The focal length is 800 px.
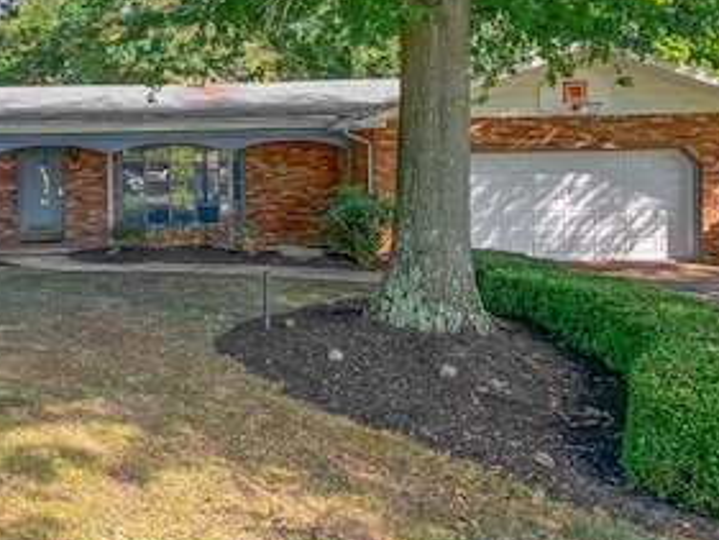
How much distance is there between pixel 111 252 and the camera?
13933 mm

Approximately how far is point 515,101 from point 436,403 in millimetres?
9296

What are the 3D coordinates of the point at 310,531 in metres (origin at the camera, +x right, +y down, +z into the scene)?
(-0.26, 1.22, 3.99)

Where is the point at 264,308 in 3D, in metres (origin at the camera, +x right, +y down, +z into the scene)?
(-1.00, 0.37, 8.18)

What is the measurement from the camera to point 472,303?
7204 mm

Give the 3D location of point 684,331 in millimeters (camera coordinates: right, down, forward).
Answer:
(2167, 376, 6154)

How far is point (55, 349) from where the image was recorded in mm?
6862

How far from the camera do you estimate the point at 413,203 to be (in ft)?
23.5

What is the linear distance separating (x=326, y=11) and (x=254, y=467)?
431cm

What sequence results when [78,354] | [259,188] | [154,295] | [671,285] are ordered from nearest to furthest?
[78,354], [154,295], [671,285], [259,188]

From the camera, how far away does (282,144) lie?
15.0 metres

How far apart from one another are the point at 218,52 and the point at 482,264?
12.5 feet

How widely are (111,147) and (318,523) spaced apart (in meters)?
11.0

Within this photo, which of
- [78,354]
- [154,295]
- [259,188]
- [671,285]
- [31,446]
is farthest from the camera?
[259,188]

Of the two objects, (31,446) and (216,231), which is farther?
(216,231)

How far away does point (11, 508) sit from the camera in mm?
3932

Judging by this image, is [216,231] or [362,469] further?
[216,231]

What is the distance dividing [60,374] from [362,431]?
247 centimetres

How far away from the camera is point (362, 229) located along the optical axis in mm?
12974

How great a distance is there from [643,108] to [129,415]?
1161 centimetres

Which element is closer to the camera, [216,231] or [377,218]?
[377,218]

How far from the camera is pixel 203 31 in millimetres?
8481

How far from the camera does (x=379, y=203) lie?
13.2 metres
